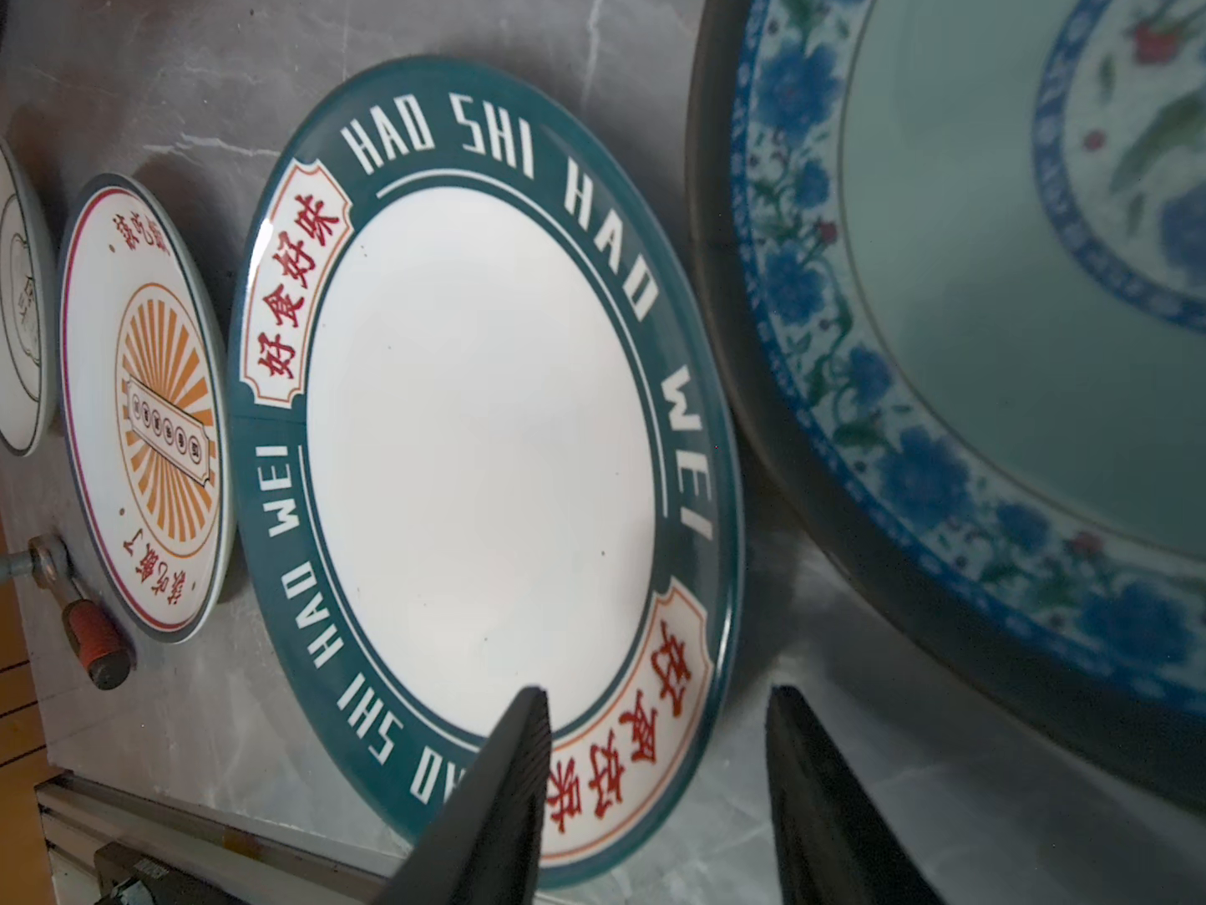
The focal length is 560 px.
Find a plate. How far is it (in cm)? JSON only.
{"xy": [143, 363], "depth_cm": 25.7}
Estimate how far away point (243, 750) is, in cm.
25.1
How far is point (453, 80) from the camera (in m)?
0.118
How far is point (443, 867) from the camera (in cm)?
6.0
